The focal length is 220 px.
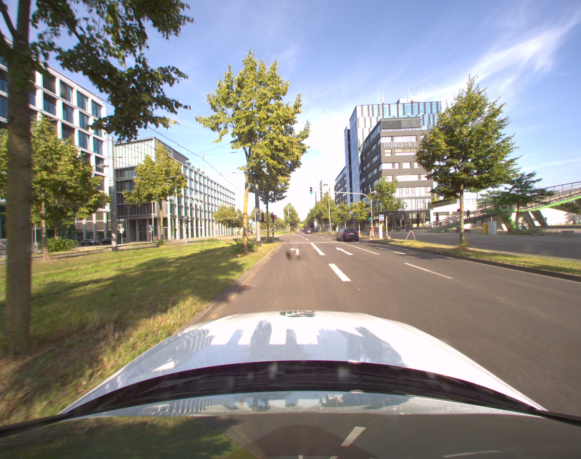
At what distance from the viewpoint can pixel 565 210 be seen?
185 ft

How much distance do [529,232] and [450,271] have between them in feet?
82.5

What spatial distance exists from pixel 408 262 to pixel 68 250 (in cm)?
3134

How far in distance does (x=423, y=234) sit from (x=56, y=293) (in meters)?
37.2

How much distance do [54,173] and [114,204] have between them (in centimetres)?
454

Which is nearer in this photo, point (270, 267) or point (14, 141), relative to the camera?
point (14, 141)

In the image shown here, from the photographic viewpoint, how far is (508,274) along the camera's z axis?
6748 millimetres

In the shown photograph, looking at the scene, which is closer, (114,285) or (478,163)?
(114,285)

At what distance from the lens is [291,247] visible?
1729 cm

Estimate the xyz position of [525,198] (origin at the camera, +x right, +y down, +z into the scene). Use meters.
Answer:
(25.34, -3.26, 23.84)

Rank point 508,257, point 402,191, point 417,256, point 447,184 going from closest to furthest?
point 508,257 < point 417,256 < point 447,184 < point 402,191

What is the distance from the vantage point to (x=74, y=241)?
76.8 ft

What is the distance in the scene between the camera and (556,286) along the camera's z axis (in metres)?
5.33

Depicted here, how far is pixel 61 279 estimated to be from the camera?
289 inches

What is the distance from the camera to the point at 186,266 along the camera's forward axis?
9.00m

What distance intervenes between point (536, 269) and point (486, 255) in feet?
8.43

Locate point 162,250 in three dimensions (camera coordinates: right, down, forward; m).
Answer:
(-10.88, 1.84, 17.91)

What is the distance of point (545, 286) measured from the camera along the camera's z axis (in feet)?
17.5

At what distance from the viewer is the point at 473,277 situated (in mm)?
6321

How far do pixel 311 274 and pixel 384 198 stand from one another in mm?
16615

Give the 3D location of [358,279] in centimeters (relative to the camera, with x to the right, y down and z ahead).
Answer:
(185, 147, 626)

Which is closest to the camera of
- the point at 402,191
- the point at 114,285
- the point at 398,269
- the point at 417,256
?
the point at 114,285

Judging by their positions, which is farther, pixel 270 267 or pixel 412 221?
pixel 412 221
